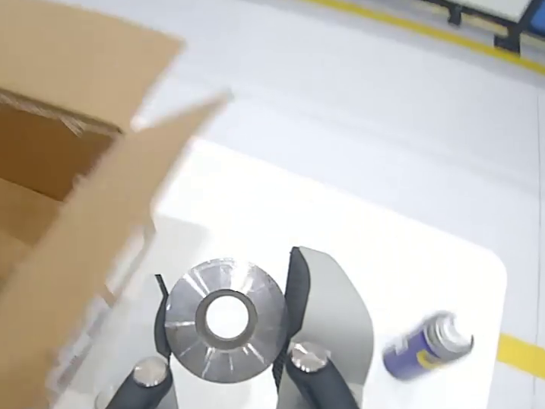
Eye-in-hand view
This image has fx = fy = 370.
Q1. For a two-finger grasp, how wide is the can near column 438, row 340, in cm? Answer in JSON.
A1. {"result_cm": 3.6}

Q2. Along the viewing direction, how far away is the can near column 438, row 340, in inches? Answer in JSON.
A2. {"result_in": 11.9}

